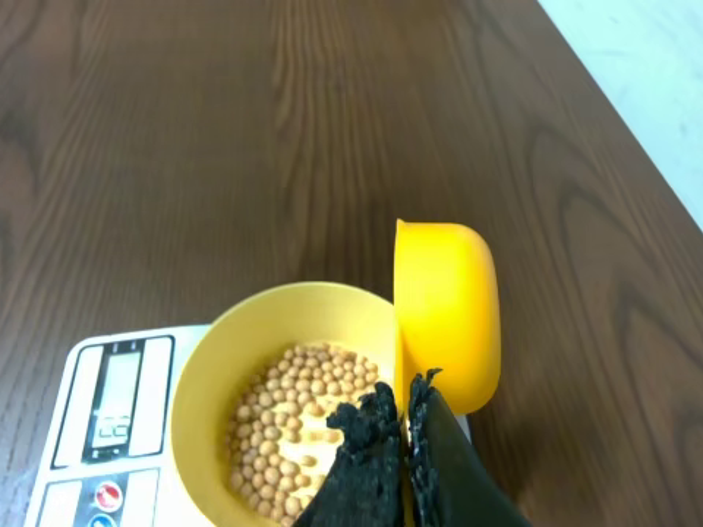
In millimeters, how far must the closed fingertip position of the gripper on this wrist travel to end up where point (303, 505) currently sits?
146

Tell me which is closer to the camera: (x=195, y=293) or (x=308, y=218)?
(x=195, y=293)

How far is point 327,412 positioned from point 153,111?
33.0 centimetres

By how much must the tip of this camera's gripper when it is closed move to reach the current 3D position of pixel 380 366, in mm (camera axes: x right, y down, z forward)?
(8, 20, 158)

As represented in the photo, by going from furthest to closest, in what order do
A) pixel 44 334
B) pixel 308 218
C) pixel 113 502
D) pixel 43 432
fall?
pixel 308 218 > pixel 44 334 > pixel 43 432 > pixel 113 502

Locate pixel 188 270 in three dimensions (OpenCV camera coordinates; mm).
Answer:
(-113, 5, 341)

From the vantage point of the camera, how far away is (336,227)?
369 mm

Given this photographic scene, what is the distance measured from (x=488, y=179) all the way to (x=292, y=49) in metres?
0.26

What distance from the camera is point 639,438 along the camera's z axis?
283 millimetres

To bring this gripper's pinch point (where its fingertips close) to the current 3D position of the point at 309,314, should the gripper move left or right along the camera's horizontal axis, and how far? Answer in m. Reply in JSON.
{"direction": "left", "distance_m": 0.028}

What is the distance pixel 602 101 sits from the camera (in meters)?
0.49

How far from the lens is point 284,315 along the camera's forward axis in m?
0.25

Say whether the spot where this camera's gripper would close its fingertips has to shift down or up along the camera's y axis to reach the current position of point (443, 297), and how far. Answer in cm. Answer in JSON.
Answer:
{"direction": "up", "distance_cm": 2.5}

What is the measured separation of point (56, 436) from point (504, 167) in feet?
1.24

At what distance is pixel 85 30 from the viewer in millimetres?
503

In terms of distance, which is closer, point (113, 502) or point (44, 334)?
point (113, 502)

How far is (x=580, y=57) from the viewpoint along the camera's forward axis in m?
0.54

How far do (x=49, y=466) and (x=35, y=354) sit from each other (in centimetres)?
7.8

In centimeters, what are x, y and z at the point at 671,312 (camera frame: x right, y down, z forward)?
(24.1, 3.7, 33.8)

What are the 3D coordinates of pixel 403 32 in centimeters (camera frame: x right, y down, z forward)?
(6.1, -26.6, 54.1)

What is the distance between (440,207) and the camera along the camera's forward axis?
387mm

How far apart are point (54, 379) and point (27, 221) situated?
0.13 meters

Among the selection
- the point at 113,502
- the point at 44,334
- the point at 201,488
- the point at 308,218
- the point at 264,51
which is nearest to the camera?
the point at 201,488

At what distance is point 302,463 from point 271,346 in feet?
0.20

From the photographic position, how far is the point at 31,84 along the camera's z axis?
447 millimetres

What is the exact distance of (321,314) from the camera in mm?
250
